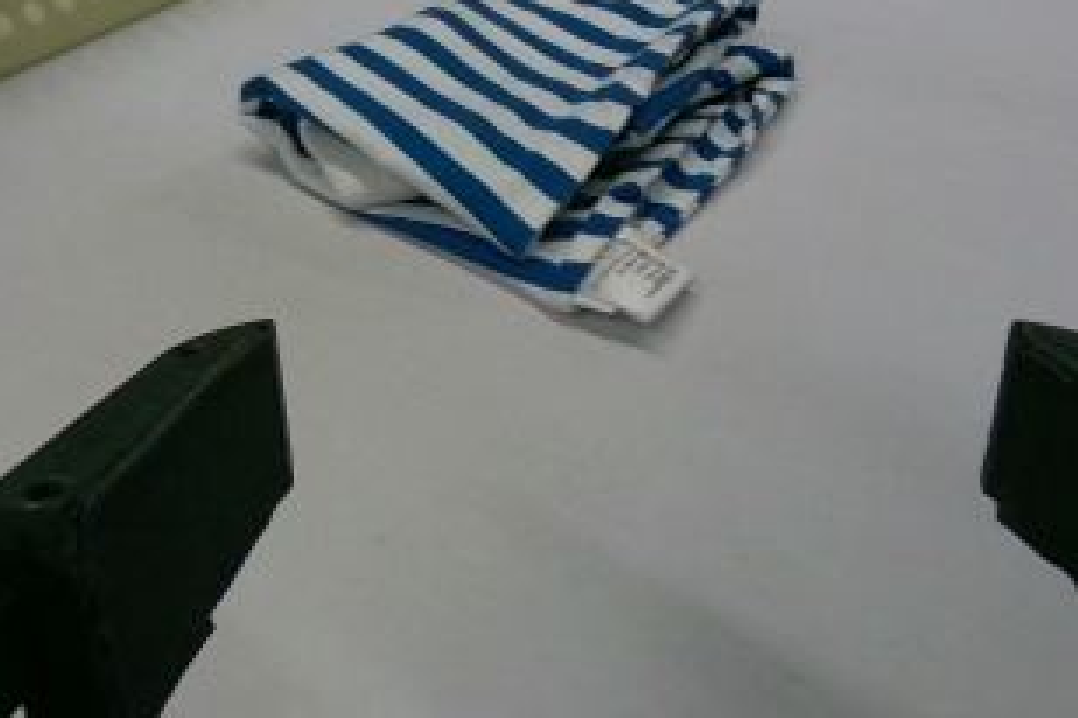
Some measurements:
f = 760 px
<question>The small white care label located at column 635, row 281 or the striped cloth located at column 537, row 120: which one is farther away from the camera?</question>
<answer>striped cloth</answer>
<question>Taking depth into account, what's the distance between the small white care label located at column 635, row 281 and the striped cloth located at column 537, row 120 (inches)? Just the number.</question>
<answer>2.6</answer>
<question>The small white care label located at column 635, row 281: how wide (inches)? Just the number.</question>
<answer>0.8</answer>
